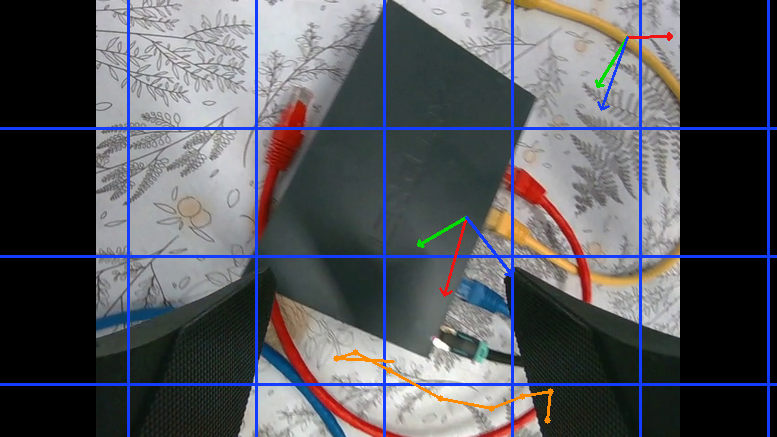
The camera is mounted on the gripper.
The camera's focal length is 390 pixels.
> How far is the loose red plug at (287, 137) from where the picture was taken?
About 20.0 centimetres.
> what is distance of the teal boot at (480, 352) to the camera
About 21.1 centimetres.
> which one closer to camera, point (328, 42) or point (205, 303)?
Point (205, 303).
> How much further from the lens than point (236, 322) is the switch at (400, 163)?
About 8.8 centimetres.
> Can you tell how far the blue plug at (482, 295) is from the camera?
About 21.5 centimetres.
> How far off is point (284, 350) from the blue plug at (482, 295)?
About 11.0 centimetres.
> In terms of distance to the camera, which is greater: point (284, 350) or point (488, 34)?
Point (488, 34).
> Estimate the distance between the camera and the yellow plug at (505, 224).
About 22.2 centimetres.
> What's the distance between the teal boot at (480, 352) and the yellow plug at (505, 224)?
About 7.2 centimetres.
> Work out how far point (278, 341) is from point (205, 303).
About 11.2 centimetres.
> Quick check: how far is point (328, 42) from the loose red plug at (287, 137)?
About 6.3 centimetres.
